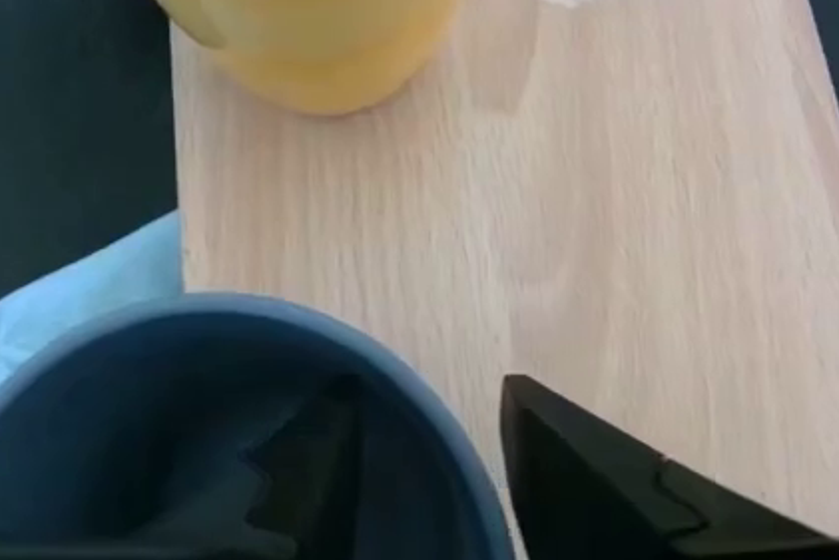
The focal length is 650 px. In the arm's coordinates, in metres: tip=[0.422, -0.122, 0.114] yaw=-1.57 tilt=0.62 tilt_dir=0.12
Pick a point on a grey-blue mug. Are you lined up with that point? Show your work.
Grey-blue mug: at (108, 419)
Where the gripper would land if lowered vertically: (432, 401)
Offset right in the image ≈ -0.057 m
Offset up in the image ≈ -0.003 m
Image right, in the arm's axes = (cos(yaw), sin(yaw)) = (cos(-1.57), sin(-1.57)) = (0.001, -1.000)
Image up, in the arm's axes = (-sin(yaw), cos(yaw)) = (1.000, 0.001)
Move = offset right * image right + offset up * image up = -0.057 * (0.001, -1.000) + (-0.003) * (1.000, 0.001) = (-0.003, 0.057) m
Target = tip + move = (0.422, -0.122) + (-0.003, 0.057) = (0.419, -0.065) m
Length of the move = sqrt((-0.003)^2 + 0.057^2) = 0.057 m
Lined up (within 0.02 m)? 0.057 >= 0.02, so no
